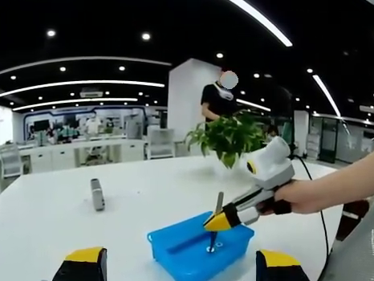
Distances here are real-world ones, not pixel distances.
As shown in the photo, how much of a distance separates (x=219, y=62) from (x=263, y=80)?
4.596 ft

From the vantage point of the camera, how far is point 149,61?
3.695 meters

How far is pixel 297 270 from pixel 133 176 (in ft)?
2.585

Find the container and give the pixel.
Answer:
[185,269]

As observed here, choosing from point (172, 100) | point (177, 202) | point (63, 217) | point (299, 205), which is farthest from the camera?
point (172, 100)

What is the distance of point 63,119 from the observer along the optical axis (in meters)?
4.448

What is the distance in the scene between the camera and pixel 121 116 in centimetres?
515.4

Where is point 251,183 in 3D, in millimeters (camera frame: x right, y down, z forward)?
(298, 189, 718)

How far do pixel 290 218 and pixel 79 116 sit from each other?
19.021 ft

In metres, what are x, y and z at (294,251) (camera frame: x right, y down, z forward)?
(0.233, 0.223, 0.247)

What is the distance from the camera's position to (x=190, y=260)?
249 mm

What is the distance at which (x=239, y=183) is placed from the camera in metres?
0.713

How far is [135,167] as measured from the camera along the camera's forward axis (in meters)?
0.965

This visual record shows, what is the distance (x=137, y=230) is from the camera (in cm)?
34.0

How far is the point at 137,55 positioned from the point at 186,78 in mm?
1315

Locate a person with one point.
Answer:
[219,100]

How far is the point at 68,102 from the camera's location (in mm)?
4605

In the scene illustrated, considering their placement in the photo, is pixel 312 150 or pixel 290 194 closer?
pixel 290 194

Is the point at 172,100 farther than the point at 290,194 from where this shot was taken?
Yes

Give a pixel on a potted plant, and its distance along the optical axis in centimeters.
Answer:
[227,137], 71.3 centimeters
